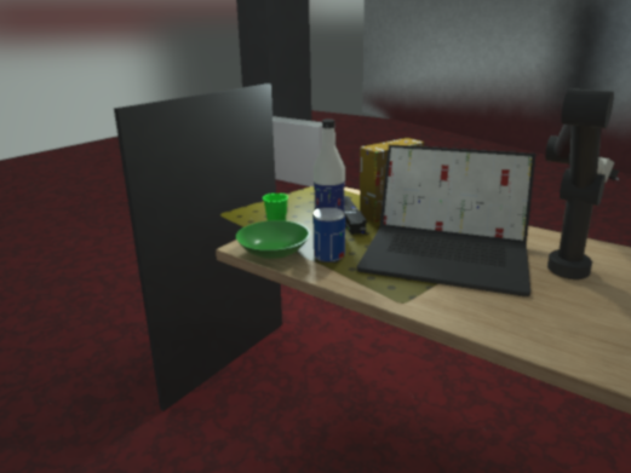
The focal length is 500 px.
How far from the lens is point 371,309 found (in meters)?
0.987

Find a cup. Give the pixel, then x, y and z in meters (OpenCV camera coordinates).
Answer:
[275, 206], at (-0.103, -0.080, 1.280)

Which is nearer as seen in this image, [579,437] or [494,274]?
[494,274]

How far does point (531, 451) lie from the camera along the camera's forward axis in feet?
4.895

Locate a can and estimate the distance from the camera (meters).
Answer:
(328, 235), 1.118 meters

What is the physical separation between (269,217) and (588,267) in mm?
748

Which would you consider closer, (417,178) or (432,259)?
(432,259)

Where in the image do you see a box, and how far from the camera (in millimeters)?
(354, 218), 1297 millimeters

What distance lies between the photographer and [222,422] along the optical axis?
5.316ft

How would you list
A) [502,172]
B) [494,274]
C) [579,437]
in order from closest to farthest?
[494,274] → [502,172] → [579,437]

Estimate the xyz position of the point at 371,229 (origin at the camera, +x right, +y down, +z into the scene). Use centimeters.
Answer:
(14.8, -2.2, 132.2)

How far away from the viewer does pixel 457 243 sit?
1.198 m

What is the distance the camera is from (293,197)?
156.3 cm

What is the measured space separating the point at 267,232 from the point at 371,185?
1.019 ft

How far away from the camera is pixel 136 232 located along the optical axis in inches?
55.54

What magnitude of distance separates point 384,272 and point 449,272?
13.9 centimetres

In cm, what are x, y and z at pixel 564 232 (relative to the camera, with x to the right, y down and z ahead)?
(52.7, -0.9, 104.6)

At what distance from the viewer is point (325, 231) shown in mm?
1116

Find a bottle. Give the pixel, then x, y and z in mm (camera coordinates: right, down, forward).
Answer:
(328, 172), at (32, -156, 1180)

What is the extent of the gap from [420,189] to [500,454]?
825 millimetres

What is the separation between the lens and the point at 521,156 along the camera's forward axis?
1.183m
